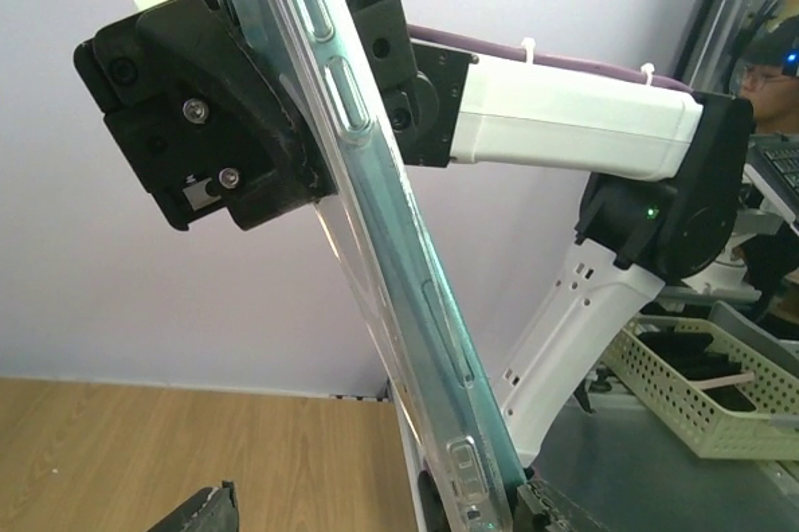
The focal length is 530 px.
pre-approach end effector alignment for the case at 308,40:
left: 1 cm; up: 8 cm
jaw tips to the case at 308,40 forward along the gripper's pointing direction:
2 cm
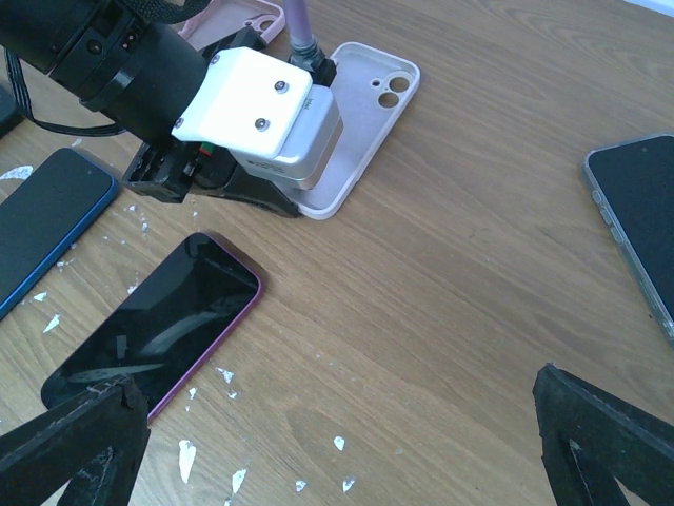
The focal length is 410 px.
jaw tips to the case at 658,310 forward along the gripper's pointing direction:
14 cm
